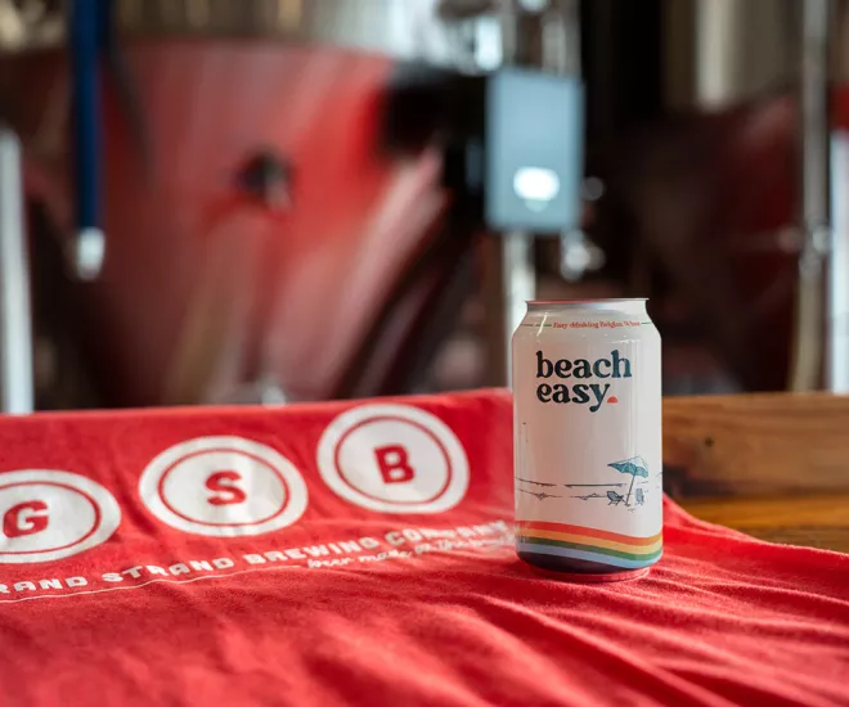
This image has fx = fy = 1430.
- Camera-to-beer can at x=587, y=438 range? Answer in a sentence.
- I'd say 63.0 centimetres.
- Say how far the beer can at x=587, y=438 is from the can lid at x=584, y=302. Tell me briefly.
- Straight line: 6.1 centimetres.
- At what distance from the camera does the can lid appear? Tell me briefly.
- Somewhere near 63.5 centimetres.
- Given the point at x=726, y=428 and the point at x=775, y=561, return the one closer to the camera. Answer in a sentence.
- That's the point at x=775, y=561.
